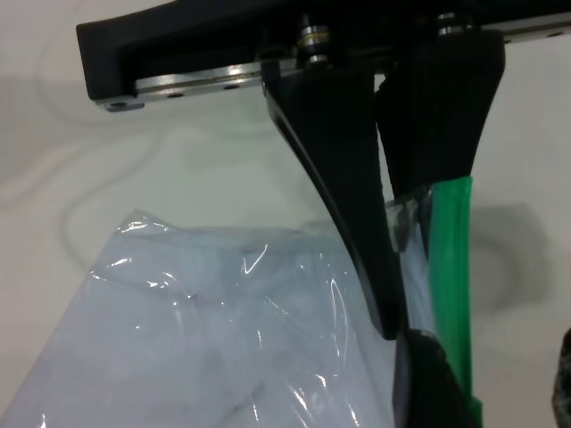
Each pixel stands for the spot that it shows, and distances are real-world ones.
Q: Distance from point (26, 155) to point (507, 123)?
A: 27.0 centimetres
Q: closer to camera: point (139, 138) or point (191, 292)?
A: point (191, 292)
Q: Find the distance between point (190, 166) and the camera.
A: 30.0 centimetres
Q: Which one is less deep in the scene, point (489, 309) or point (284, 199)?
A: point (489, 309)
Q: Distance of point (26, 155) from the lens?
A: 32.2 centimetres
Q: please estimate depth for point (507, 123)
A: 28.5 centimetres
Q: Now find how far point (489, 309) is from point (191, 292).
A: 13.4 centimetres
